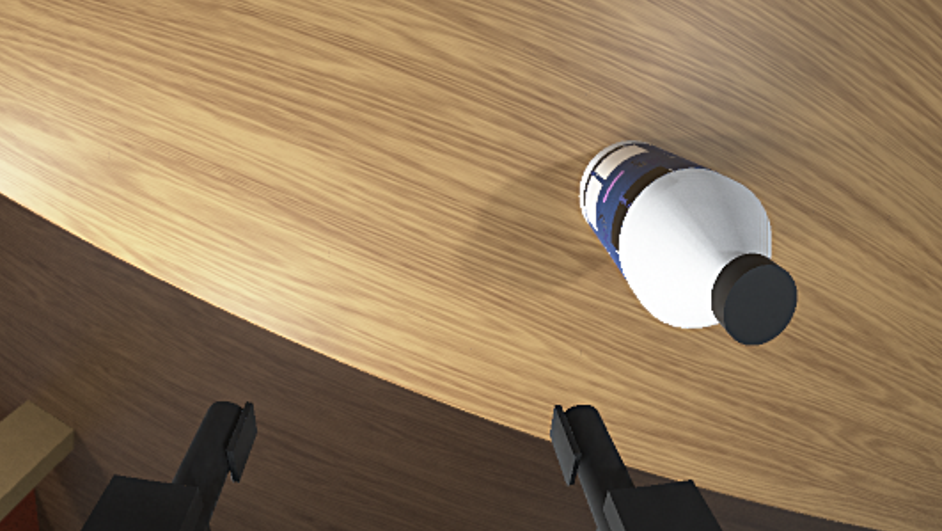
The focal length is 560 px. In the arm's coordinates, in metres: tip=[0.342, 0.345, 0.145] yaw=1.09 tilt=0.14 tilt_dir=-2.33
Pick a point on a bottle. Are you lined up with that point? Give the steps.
Bottle: pixel (689, 242)
Spot straight below the gripper: (451, 229)
Error right in the image ≈ 0.101 m
Error up in the image ≈ 0.042 m, ignoring height (the point only appears below the landing spot because of the viewpoint)
Image right, in the arm's axes = (cos(yaw), sin(yaw)) = (cos(1.09), sin(1.09)) = (0.462, 0.887)
Image up, in the arm's axes = (-sin(yaw), cos(yaw)) = (-0.887, 0.462)
Move = error right × image right + error up × image up = 0.101 × (0.462, 0.887) + 0.042 × (-0.887, 0.462) = (0.009, 0.109) m
Target = tip + move = (0.342, 0.345) + (0.009, 0.109) = (0.351, 0.454) m
Distance to move = √(0.009² + 0.109²) = 0.109 m
Lined up (within 0.02 m)? 0.109 ≥ 0.02, so no
